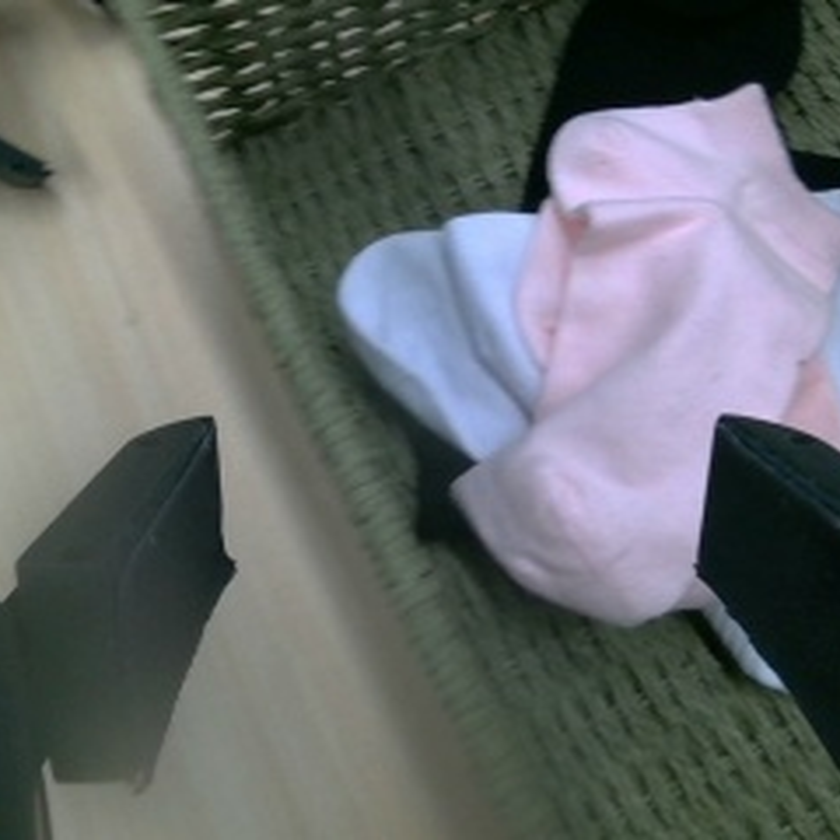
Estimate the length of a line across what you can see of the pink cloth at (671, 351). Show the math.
Real size ≈ 9.2 cm
Edge pixels: (518, 308), (837, 399)
Apparent size = √((837 − 518)² + (399 − 308)²) = 332 px
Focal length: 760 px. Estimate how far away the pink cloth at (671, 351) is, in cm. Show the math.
Depth = focal length × real size / apparent size = 760 × 9.2 / 332 = 21.1 cm
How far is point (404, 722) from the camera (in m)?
0.242
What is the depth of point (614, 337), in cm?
22.2
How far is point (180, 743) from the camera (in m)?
0.244
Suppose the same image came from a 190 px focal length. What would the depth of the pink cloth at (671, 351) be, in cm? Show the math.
Depth = focal length × real size / apparent size = 190 × 9.2 / 332 = 5.3 cm
